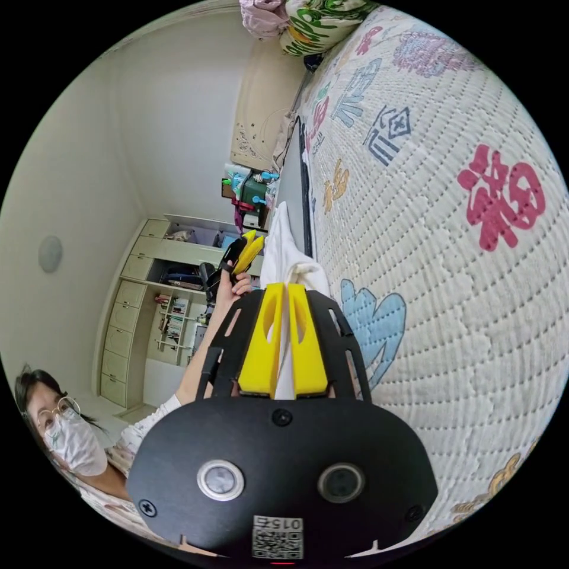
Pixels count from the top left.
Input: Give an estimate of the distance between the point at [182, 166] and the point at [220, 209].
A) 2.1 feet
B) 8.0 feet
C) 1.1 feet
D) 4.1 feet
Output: D
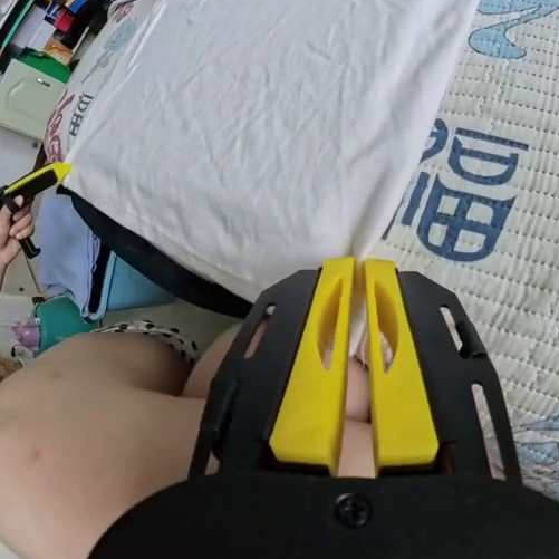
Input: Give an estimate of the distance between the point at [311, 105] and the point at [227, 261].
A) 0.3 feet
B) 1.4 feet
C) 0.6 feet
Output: C
